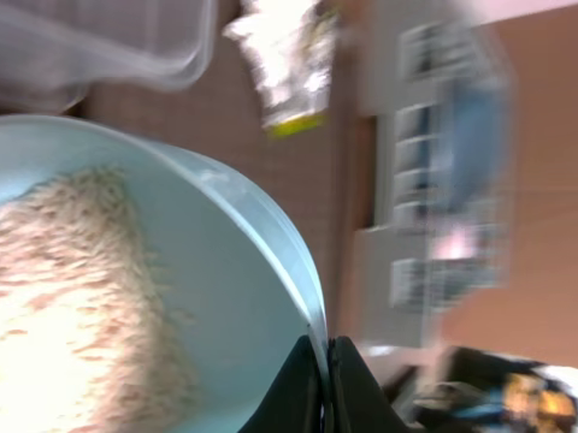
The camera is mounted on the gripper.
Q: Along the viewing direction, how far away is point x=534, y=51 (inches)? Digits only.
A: 33.5
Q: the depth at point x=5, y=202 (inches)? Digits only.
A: 4.7
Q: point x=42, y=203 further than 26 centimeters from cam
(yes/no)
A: No
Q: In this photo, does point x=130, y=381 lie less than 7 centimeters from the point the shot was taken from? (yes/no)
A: No
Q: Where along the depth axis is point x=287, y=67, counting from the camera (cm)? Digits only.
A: 32.4
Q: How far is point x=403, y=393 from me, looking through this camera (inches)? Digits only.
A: 25.7
